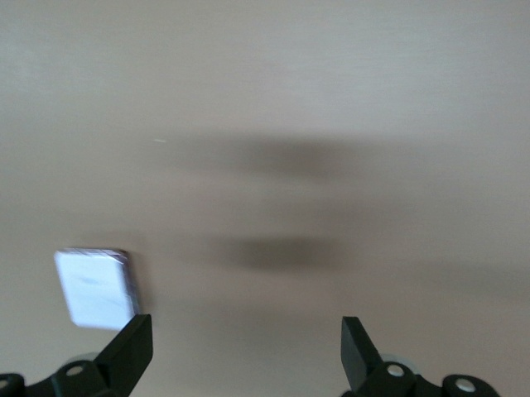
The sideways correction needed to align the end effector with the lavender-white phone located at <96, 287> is 0.17 m to the left.
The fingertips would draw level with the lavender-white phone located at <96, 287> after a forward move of 0.17 m.
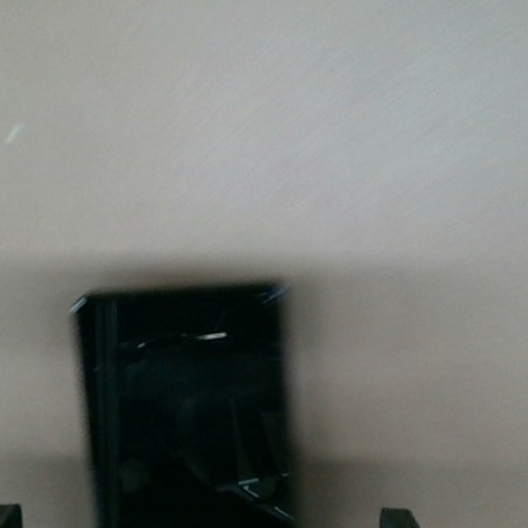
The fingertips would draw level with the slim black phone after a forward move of 0.03 m.
